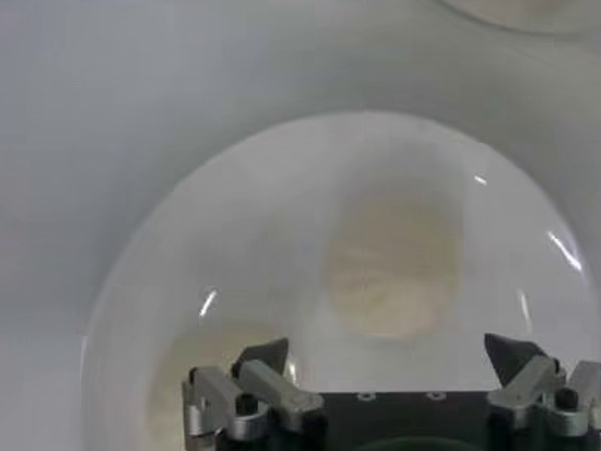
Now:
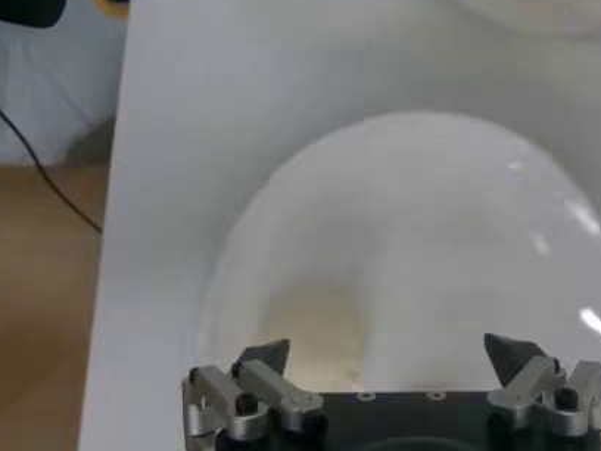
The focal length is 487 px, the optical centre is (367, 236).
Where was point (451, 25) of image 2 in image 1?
[404, 14]
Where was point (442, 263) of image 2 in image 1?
[388, 298]
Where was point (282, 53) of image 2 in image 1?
[193, 37]
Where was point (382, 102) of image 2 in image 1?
[318, 102]
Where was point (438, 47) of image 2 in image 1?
[388, 40]
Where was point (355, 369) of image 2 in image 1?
hidden
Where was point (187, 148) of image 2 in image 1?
[66, 150]
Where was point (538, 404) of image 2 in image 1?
on the gripper
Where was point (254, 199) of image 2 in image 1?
[146, 218]
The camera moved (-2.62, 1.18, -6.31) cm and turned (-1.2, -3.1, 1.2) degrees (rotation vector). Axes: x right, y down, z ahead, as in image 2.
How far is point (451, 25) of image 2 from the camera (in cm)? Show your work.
Match in image 1: (404, 14)
Lens distortion: small
Corrected for the turn = (404, 14) rotated by (1.2, 3.1, -1.2) degrees = (426, -1)
Disparity in y = -1 − 25 = -26 px
Pixels from centre = -1 − 236 = -237 px
Depth = (focal length × move down − pixels from centre × move ahead) / disparity = (487 × 1.18 − (-237) × (-6.31)) / (-26) = (574.66 − 1495.47) / (-26) = -920.81 / (-26) = 35.4 cm
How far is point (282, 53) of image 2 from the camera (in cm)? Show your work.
Match in image 1: (193, 37)
Lens distortion: small
Corrected for the turn = (193, 37) rotated by (1.2, 3.1, -1.2) degrees = (217, 32)
Disparity in x = 217 − 282 = -65 px
Pixels from centre = 217 − 367 = -150 px
Depth = (focal length × move right − pixels from centre × move ahead) / disparity = (487 × (-2.62) − (-150) × (-6.31)) / (-65) = (-1275.94 − 946.5) / (-65) = -2222.44 / (-65) = 34.2 cm
